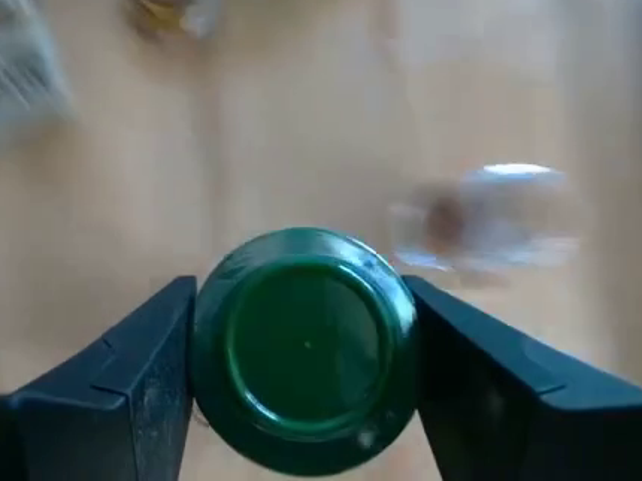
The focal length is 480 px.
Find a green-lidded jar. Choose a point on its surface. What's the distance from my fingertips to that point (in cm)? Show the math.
Where the fingertips would meet: pixel (300, 295), depth ≈ 10.9 cm
Green-lidded jar: pixel (306, 314), depth ≈ 8.5 cm
Ahead = object depth − fingertip depth = 8.5 − 10.9 = -2.4 cm
Right of the fingertips ≈ -0.1 cm
Down from the fingertips ≈ -0.1 cm
Straight-line distance = √(ahead² + right² + down²) = √((-2.4)² + (-0.1)² + (-0.1)²) = 2.4 cm
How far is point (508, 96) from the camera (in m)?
0.265
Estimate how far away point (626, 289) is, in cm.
26.7
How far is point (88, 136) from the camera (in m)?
0.202
